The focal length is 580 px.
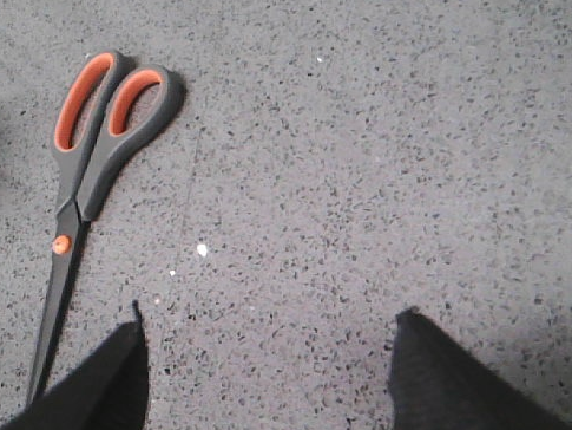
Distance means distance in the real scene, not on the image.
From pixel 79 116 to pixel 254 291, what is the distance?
16.5 cm

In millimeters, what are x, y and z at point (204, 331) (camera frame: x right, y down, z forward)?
(-36, 51, 253)

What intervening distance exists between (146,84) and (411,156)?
6.30 inches

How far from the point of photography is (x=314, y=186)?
26.2 cm

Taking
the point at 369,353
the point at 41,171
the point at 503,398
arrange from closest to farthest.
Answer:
the point at 503,398 → the point at 369,353 → the point at 41,171

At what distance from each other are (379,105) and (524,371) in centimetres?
12.8

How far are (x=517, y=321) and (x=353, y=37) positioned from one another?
0.158 metres

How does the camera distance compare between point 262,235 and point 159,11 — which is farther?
point 159,11

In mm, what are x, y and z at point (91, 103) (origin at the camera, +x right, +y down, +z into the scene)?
(-114, -66, 337)

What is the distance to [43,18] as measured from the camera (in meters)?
0.403

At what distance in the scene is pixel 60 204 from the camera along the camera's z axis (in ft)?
1.012

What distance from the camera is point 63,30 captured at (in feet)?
1.275

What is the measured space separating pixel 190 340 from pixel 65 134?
152mm

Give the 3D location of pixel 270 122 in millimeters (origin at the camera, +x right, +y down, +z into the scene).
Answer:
(-8, -46, 286)

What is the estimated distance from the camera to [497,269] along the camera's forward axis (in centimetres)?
21.7

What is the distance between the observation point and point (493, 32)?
0.258 m

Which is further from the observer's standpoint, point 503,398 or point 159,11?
point 159,11

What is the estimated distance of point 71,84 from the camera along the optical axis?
1.181 feet

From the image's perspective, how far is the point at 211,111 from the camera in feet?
1.002

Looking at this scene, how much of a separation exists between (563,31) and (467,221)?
0.093 meters

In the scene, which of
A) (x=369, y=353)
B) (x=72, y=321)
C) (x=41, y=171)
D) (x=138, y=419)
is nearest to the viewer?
(x=138, y=419)

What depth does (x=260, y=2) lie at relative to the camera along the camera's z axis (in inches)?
12.80

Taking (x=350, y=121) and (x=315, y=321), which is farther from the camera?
(x=350, y=121)
